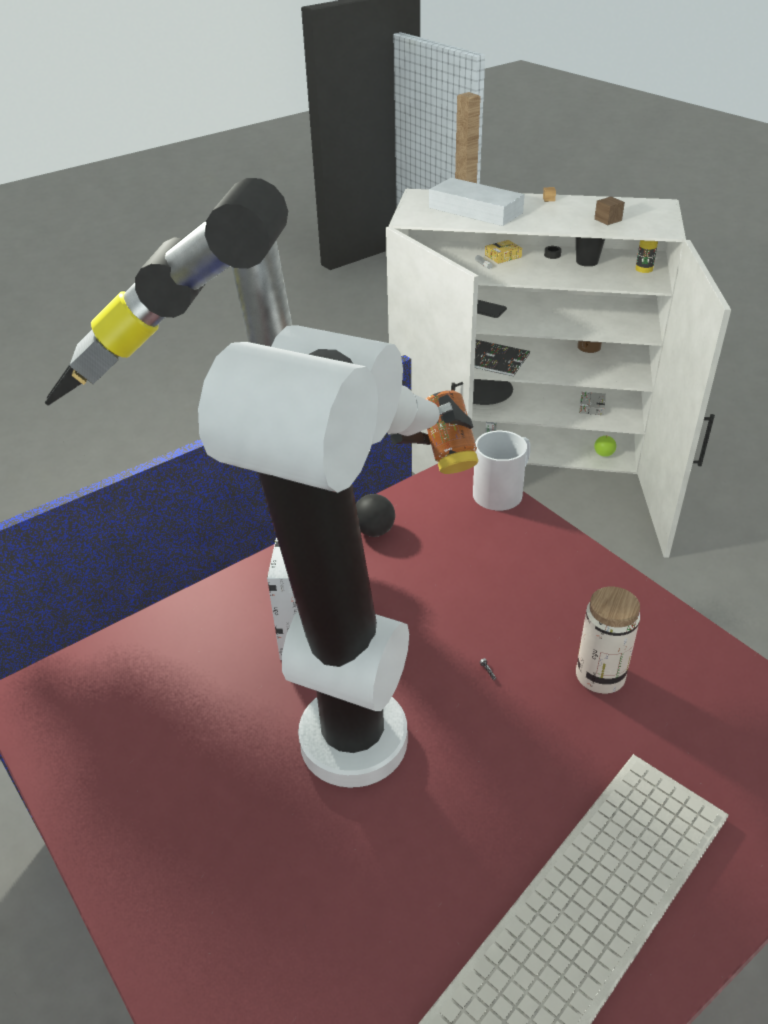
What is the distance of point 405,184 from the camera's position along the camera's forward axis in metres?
3.785

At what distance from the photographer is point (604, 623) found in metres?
1.132

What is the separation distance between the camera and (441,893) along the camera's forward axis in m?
1.007

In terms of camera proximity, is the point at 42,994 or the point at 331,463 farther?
the point at 42,994

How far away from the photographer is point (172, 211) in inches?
174.82

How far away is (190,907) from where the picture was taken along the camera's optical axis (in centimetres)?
100.3

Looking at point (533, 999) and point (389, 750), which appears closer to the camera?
point (533, 999)

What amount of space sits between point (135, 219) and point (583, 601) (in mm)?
3754

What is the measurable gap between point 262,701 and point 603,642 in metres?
0.475

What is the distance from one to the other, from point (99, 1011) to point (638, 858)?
1078 millimetres

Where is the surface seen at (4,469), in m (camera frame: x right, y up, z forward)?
(-1.214, 0.136, 2.793)

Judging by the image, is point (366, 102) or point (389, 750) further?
point (366, 102)

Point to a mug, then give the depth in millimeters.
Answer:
[497,475], 1478 millimeters

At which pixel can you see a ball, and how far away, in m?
(375, 515), 1.434 m

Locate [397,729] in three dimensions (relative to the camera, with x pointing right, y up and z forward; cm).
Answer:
(1.8, -28.4, 114.0)

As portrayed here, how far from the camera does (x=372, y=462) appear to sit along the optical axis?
179.0 cm

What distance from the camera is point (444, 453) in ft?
3.946

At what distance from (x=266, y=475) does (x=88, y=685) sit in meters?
0.643

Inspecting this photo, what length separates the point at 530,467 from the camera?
8.949 feet
